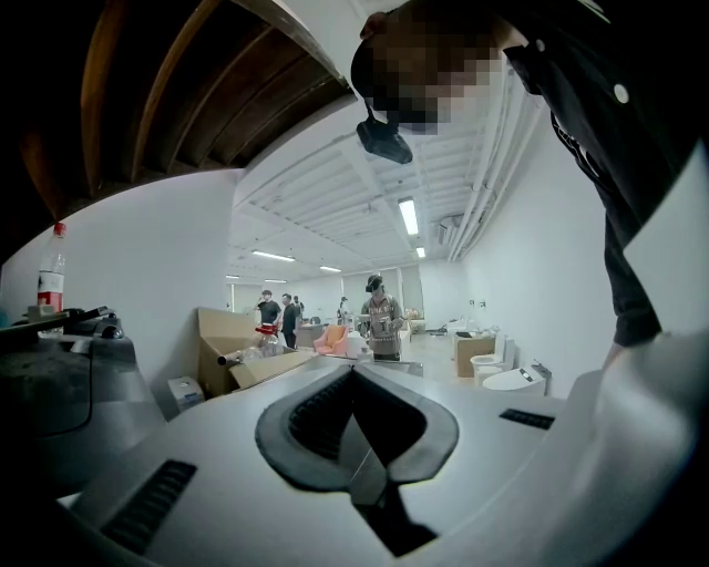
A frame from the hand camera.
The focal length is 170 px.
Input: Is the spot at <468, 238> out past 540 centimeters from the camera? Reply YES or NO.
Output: NO
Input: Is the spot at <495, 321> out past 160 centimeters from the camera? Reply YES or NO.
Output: YES
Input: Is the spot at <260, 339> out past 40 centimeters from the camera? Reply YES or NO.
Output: YES
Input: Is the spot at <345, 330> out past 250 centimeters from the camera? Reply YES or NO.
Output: YES
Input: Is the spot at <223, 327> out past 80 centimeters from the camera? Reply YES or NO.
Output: YES
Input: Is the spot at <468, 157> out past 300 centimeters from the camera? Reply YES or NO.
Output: NO
